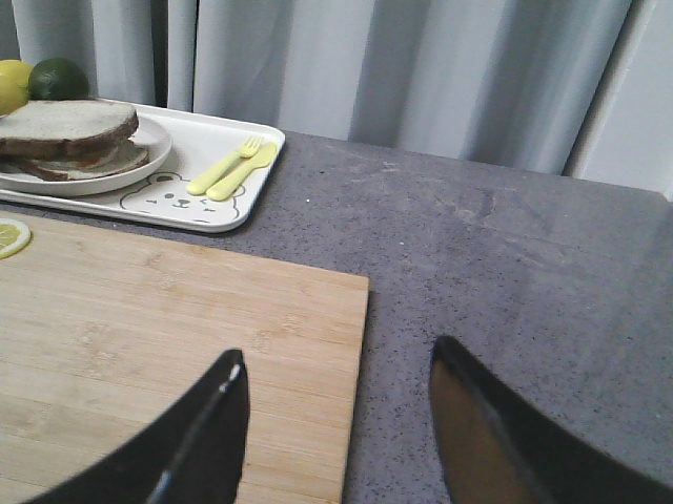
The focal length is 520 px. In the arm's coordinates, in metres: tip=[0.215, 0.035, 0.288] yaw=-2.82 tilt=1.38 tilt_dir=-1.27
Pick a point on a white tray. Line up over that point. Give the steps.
White tray: pixel (158, 200)
Going straight down, the gripper lands: below the picture
Offset right in the picture ≈ -0.166 m
Offset up in the picture ≈ 0.380 m
Picture right, in the arm's axes = (cos(yaw), sin(yaw)) = (cos(-2.82), sin(-2.82)) = (-0.949, -0.316)
Picture up, in the arm's axes = (-sin(yaw), cos(yaw)) = (0.316, -0.949)
Move = offset right * picture right + offset up * picture up = -0.166 * (-0.949, -0.316) + 0.380 * (0.316, -0.949) = (0.278, -0.308) m
Target = tip + move = (0.215, 0.035) + (0.278, -0.308) = (0.493, -0.273) m
Distance to move = sqrt(0.278^2 + (-0.308)^2) = 0.415 m
Lined up before moving (within 0.02 m)? 0.415 >= 0.02, so no
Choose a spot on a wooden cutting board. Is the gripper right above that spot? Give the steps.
Wooden cutting board: pixel (116, 317)
Going straight down, the gripper lands: below the picture
Offset right in the picture ≈ -0.140 m
Offset up in the picture ≈ 0.193 m
Picture right, in the arm's axes = (cos(yaw), sin(yaw)) = (cos(-2.82), sin(-2.82)) = (-0.949, -0.316)
Picture up, in the arm's axes = (-sin(yaw), cos(yaw)) = (0.316, -0.949)
Move = offset right * picture right + offset up * picture up = -0.140 * (-0.949, -0.316) + 0.193 * (0.316, -0.949) = (0.194, -0.139) m
Target = tip + move = (0.215, 0.035) + (0.194, -0.139) = (0.409, -0.104) m
Distance to move = sqrt(0.194^2 + (-0.139)^2) = 0.239 m
Lined up (within 0.02 m)? 0.239 >= 0.02, so no
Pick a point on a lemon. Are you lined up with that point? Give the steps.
Lemon: pixel (17, 230)
Going straight down, the gripper lands: below the picture
Offset right in the picture ≈ -0.246 m
Offset up in the picture ≈ 0.277 m
Picture right, in the arm's axes = (cos(yaw), sin(yaw)) = (cos(-2.82), sin(-2.82)) = (-0.949, -0.316)
Picture up, in the arm's axes = (-sin(yaw), cos(yaw)) = (0.316, -0.949)
Move = offset right * picture right + offset up * picture up = -0.246 * (-0.949, -0.316) + 0.277 * (0.316, -0.949) = (0.321, -0.185) m
Target = tip + move = (0.215, 0.035) + (0.321, -0.185) = (0.536, -0.150) m
Distance to move = sqrt(0.321^2 + (-0.185)^2) = 0.370 m
Lined up (within 0.02 m)? 0.370 >= 0.02, so no
